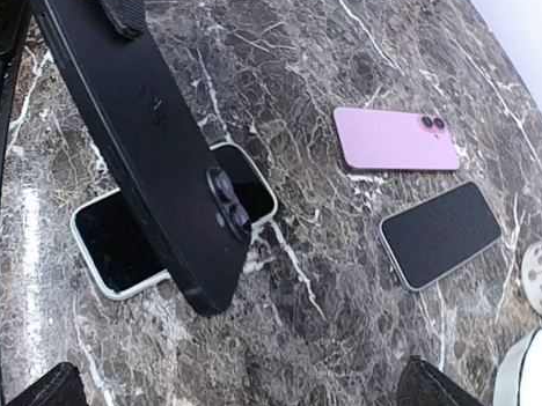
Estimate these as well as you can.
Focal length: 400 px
<question>From this vantage point, how far off is the surface at (368,305)? No need to be exact.</question>
<answer>31 cm</answer>
<question>How far from the camera would you say the surface at (167,56) is? No need to be exact.</question>
<answer>36 cm</answer>
<question>need distance the surface at (167,56) to the surface at (425,31)
No need to be exact.</question>
<answer>37 cm</answer>
<question>what's the real distance the surface at (60,300) to the surface at (48,125)
No need to be exact.</question>
<answer>15 cm</answer>
